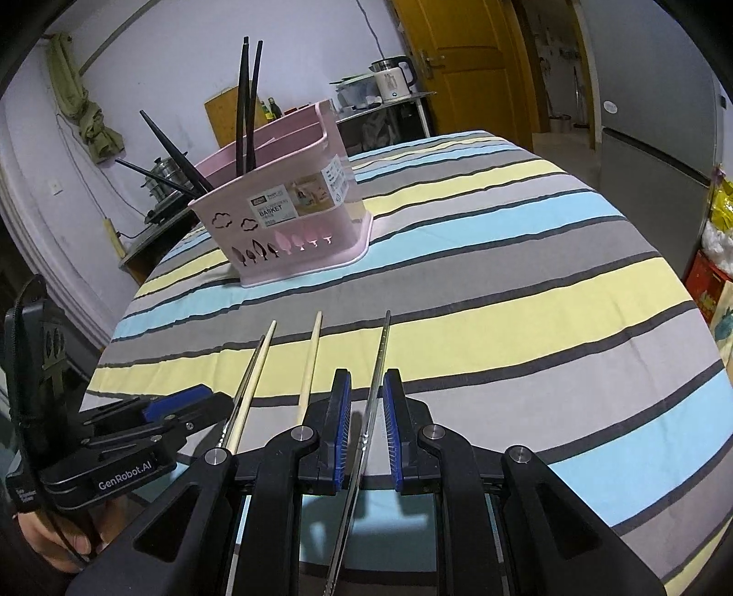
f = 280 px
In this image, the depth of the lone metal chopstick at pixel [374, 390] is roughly 155 mm.
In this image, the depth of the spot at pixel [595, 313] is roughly 130 mm.
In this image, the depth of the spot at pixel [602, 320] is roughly 125 mm.
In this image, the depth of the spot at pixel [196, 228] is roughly 614 mm.
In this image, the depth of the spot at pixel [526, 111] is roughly 1354 mm.
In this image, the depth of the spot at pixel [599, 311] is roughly 129 mm.
